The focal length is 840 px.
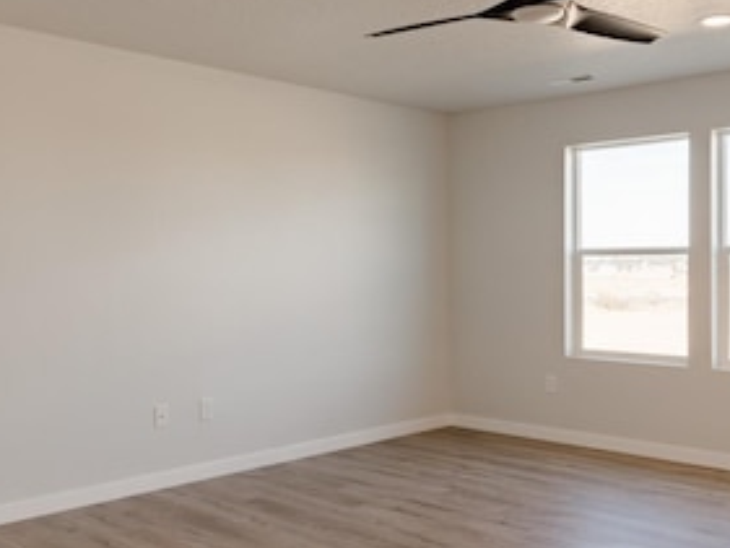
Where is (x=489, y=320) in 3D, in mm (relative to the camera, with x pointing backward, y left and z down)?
(-6477, -971, 355)

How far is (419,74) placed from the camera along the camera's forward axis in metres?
5.23

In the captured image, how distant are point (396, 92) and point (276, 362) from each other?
2031 millimetres

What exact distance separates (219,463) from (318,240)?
161 centimetres

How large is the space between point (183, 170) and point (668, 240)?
10.5 ft

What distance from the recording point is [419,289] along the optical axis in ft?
21.3

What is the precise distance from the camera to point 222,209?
5.20m

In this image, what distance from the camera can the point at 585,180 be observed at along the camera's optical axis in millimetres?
6061

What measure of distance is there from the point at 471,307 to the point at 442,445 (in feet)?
3.84

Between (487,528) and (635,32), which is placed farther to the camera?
(487,528)

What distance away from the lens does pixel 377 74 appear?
17.2 feet

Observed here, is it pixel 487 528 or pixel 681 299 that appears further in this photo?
pixel 681 299

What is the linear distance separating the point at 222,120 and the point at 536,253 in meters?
2.49

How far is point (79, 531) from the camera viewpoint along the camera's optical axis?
4126 millimetres

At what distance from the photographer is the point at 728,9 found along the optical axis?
3908 mm

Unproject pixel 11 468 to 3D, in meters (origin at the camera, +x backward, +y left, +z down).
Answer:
(-4.32, 1.79, 0.98)

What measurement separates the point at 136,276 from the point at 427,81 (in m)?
2.24

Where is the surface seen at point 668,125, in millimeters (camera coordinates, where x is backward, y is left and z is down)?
(-5438, -2003, -978)

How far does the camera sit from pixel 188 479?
500 centimetres

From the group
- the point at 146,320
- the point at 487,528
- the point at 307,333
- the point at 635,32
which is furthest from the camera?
the point at 307,333

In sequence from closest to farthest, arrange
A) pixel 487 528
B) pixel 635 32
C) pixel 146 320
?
pixel 635 32, pixel 487 528, pixel 146 320

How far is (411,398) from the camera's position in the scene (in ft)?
21.2

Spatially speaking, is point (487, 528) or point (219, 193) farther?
point (219, 193)
